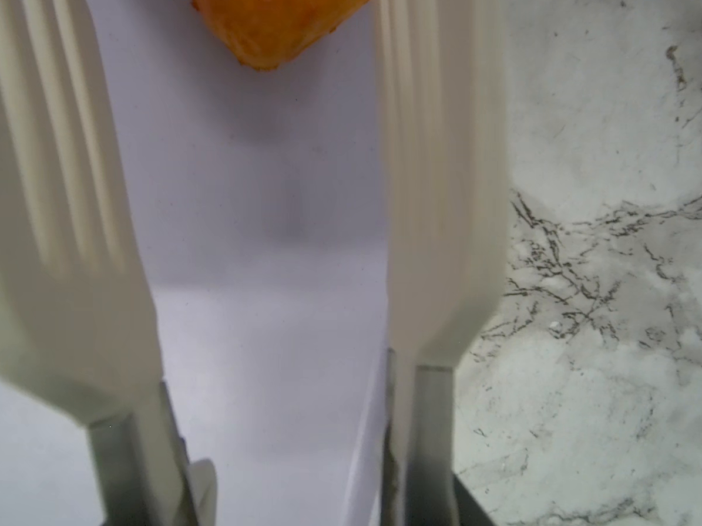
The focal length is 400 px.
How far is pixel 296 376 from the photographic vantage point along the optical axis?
0.489 feet

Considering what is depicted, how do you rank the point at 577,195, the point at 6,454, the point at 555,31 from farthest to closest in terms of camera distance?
the point at 577,195 → the point at 555,31 → the point at 6,454

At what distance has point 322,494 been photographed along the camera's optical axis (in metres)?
0.169

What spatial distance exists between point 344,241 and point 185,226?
5.4 centimetres

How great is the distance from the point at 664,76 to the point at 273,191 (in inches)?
6.53

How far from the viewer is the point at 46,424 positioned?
0.123 m

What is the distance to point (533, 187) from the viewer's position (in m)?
0.167

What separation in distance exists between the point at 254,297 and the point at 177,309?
2.6cm

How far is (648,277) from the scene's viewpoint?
203 millimetres

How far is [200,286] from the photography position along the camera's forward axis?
0.418ft

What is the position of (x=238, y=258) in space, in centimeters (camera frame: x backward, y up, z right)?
(-12.9, 0.2, -3.8)

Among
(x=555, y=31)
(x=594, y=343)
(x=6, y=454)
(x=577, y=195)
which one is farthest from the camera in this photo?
(x=594, y=343)

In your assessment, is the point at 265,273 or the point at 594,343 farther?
the point at 594,343

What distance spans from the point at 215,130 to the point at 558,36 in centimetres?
12.9

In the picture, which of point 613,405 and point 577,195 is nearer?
point 577,195

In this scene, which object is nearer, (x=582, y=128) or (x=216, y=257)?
(x=216, y=257)

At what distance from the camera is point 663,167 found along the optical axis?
0.187m

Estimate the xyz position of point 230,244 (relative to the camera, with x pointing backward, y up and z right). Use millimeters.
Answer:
(-127, 6, -40)

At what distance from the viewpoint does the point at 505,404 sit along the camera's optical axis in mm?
195

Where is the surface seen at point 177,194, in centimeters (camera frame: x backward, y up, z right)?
(-11.7, 2.0, -5.5)

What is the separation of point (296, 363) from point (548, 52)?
143 millimetres

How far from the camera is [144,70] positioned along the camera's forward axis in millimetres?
104

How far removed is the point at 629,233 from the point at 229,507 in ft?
0.660
